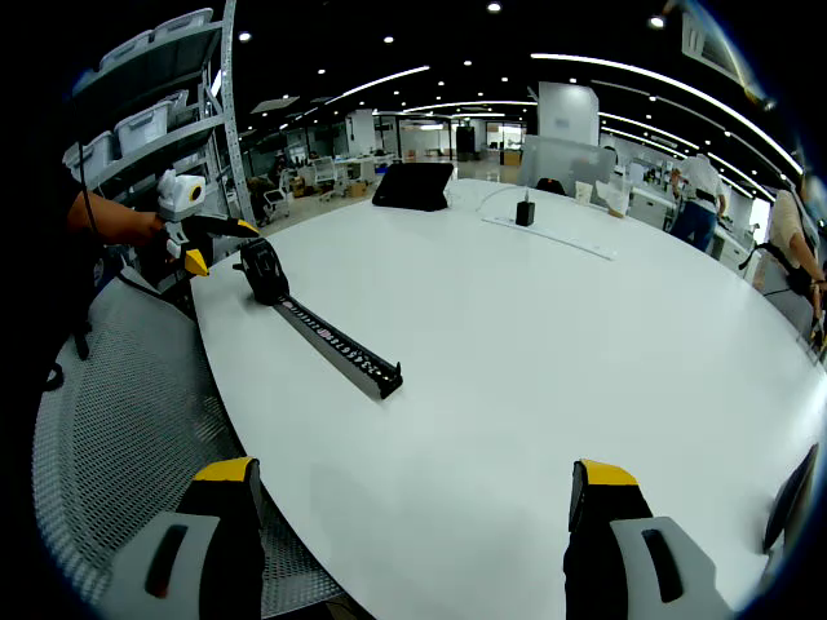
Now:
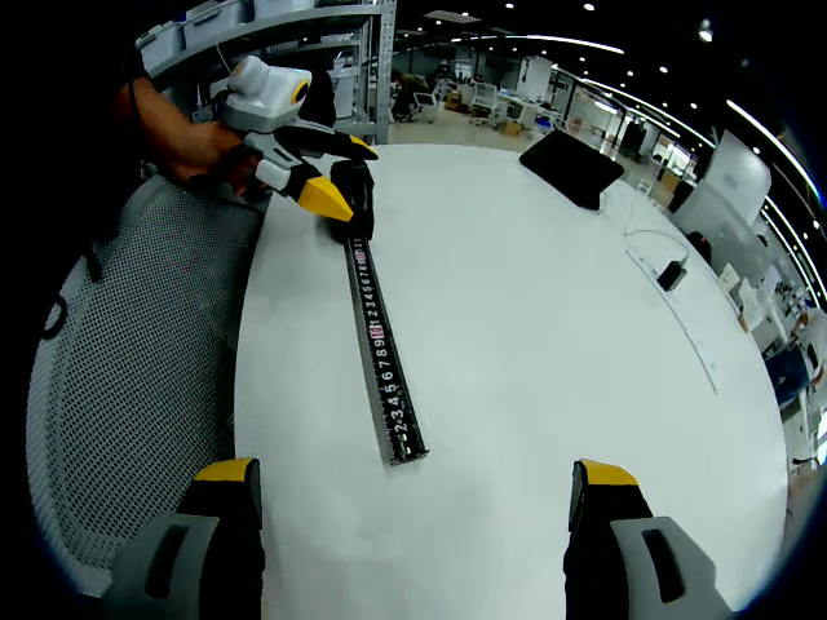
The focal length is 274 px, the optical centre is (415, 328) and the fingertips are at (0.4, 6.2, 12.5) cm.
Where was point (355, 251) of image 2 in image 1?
[283, 303]
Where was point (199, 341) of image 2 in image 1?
[183, 409]
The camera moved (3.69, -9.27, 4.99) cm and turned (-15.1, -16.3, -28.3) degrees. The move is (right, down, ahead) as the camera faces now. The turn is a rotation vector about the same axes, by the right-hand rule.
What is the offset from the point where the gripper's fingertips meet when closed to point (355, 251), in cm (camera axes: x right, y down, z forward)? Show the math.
Match in image 1: (283, 303)
Lens distortion: too large to triangulate
Estimated depth ≈ 27.1 cm
Right of the camera ≈ -6.2 cm
Down from the camera ≈ -8.0 cm
From the fingertips = (right, down, depth) - fingertips = (-6.2, -8.0, 27.1) - (0.4, 6.2, 12.5) = (-6.6, -14.2, 14.6) cm
If I closed now, would that point be between the fingertips? no
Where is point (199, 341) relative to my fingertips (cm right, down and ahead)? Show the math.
Match in image 1: (183, 409)
Lens distortion: too large to triangulate
Estimated depth ≈ 19.5 cm
Right of the camera ≈ -19.9 cm
Down from the camera ≈ 1.2 cm
From the fingertips = (right, down, depth) - fingertips = (-19.9, 1.2, 19.5) - (0.4, 6.2, 12.5) = (-20.3, -5.0, 7.0) cm
If I closed now, would that point be between the fingertips? no
